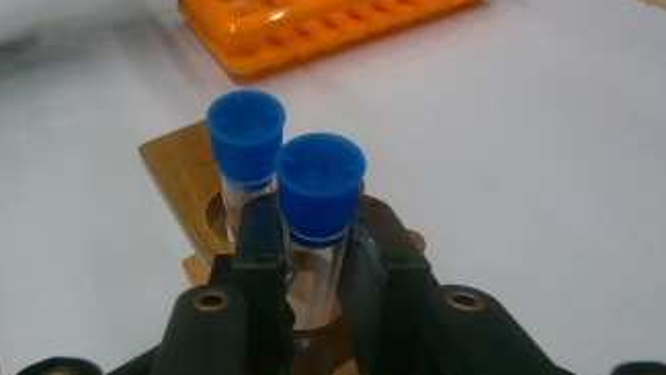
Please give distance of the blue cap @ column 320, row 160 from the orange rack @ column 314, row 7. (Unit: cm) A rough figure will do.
25 cm.

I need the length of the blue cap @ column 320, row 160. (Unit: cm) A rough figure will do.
2 cm.

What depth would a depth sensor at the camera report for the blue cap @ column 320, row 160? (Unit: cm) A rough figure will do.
7 cm.

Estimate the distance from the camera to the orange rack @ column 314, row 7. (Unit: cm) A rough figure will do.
29 cm.

